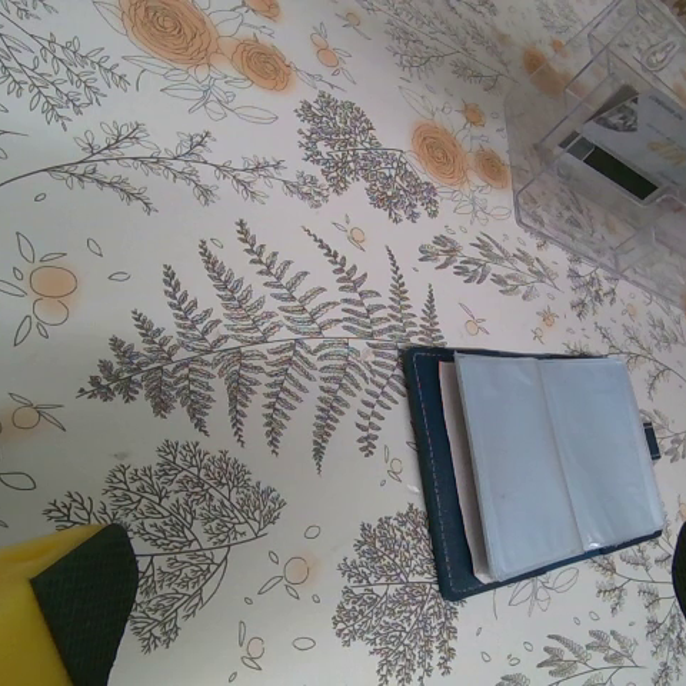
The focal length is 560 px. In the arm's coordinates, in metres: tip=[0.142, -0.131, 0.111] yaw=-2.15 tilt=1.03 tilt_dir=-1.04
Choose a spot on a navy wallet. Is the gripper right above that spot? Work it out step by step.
Navy wallet: at (459, 585)
Where the gripper would land: (201, 570)
Offset right in the picture ≈ 0.101 m
Offset up in the picture ≈ -0.004 m
Picture right, in the arm's axes = (cos(yaw), sin(yaw)) = (cos(-2.15), sin(-2.15)) = (-0.547, -0.837)
Picture up, in the arm's axes = (-sin(yaw), cos(yaw)) = (0.837, -0.547)
Move = offset right × picture right + offset up × picture up = 0.101 × (-0.547, -0.837) + (-0.004) × (0.837, -0.547) = (-0.059, -0.082) m
Target = tip + move = (0.142, -0.131) + (-0.059, -0.082) = (0.083, -0.213) m
Length of the move = √((-0.059)² + (-0.082)²) = 0.101 m
Lined up (within 0.02 m)? 0.101 ≥ 0.02, so no
